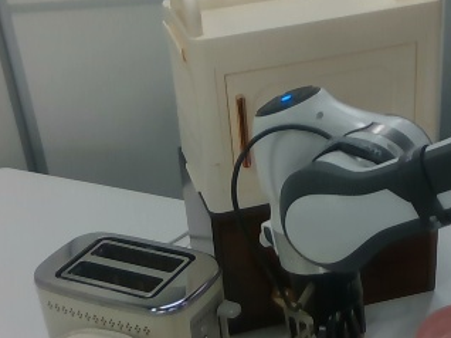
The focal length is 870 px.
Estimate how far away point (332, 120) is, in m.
0.807
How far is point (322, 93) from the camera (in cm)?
82.5
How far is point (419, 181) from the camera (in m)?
0.679
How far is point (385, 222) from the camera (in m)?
0.708
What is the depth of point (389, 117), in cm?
81.1
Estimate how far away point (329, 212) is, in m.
0.721
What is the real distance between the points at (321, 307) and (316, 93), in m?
0.226
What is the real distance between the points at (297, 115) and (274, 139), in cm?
3.2
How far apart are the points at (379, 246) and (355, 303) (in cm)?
19.9
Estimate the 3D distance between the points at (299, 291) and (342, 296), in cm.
4.5
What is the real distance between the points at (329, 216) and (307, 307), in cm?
21.6
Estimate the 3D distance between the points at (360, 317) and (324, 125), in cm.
27.9
